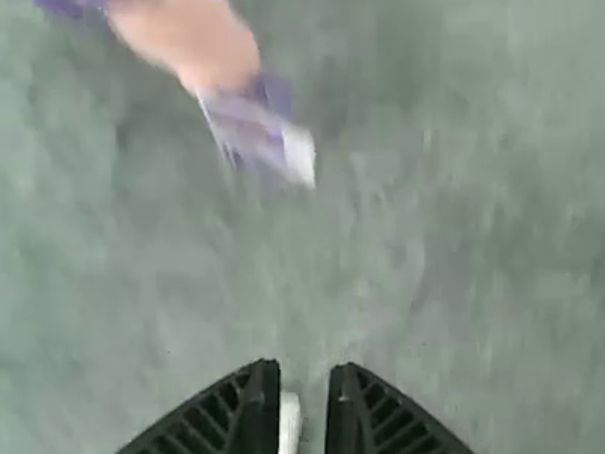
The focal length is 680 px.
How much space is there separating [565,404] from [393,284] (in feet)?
0.24

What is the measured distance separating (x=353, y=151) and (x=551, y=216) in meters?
0.07

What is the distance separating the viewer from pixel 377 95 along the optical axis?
245 mm

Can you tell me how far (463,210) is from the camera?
0.24 m

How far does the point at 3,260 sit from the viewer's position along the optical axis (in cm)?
26.2

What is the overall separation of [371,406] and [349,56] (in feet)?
0.51

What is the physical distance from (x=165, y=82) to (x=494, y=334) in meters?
0.15

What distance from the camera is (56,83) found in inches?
10.26

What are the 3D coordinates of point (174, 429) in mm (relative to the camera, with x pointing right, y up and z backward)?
(-20, -32, -106)

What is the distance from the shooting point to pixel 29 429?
0.854 ft

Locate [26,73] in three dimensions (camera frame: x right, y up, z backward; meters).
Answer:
(-0.102, 0.056, -0.262)

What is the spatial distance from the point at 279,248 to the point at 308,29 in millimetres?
79

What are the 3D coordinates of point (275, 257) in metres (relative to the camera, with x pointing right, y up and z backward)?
(-0.010, -0.011, -0.248)

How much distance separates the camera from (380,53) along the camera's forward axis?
24.5 cm

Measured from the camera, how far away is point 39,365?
260 mm

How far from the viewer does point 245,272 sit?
0.817 feet

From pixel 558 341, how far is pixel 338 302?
3.12 inches

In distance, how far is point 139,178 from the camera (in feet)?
0.84
